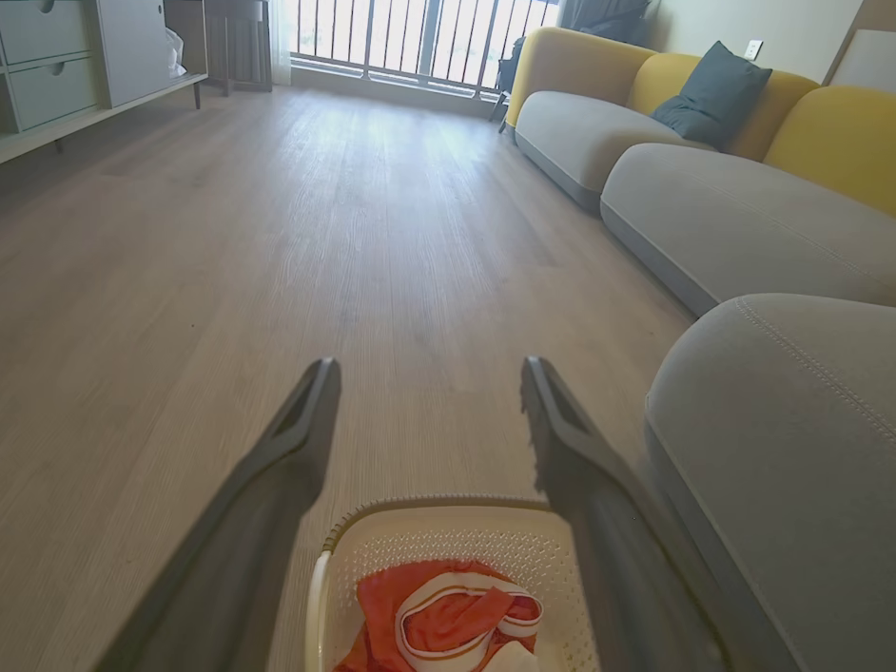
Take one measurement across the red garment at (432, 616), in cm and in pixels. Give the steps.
Real size: about 18.7 cm
Opposite edges: (364, 616), (539, 616)
Apparent size = 539 - 364 = 175 px
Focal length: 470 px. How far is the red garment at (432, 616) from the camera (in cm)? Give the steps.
Distance from the camera = focal length * real size / apparent size = 470 * 18.7 / 175 = 50.2 cm
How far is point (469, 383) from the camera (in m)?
0.88
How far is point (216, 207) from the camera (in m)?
1.35
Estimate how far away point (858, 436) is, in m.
0.43
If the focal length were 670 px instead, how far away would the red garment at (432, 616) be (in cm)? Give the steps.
Distance from the camera = focal length * real size / apparent size = 670 * 18.7 / 175 = 71.6 cm
